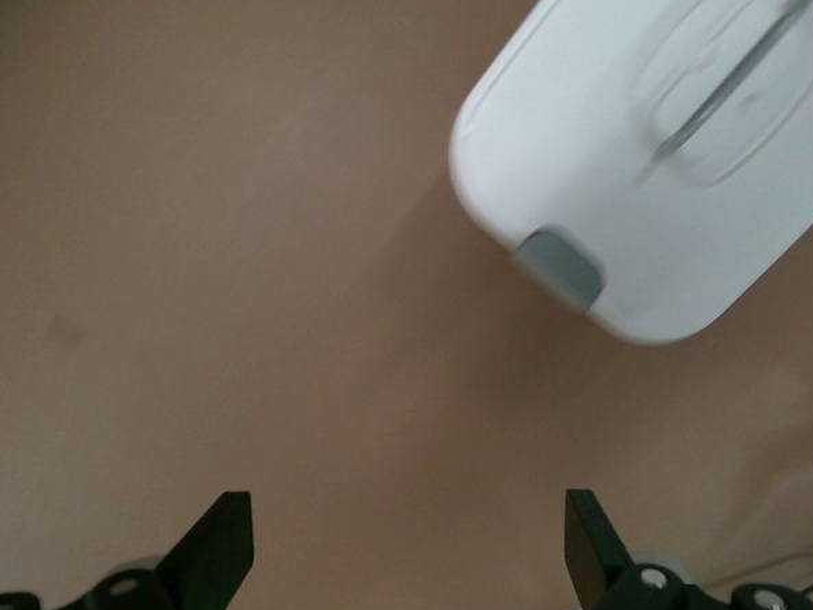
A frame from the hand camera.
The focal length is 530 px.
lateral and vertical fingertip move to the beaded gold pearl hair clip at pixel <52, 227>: Not found
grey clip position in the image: <560, 265>
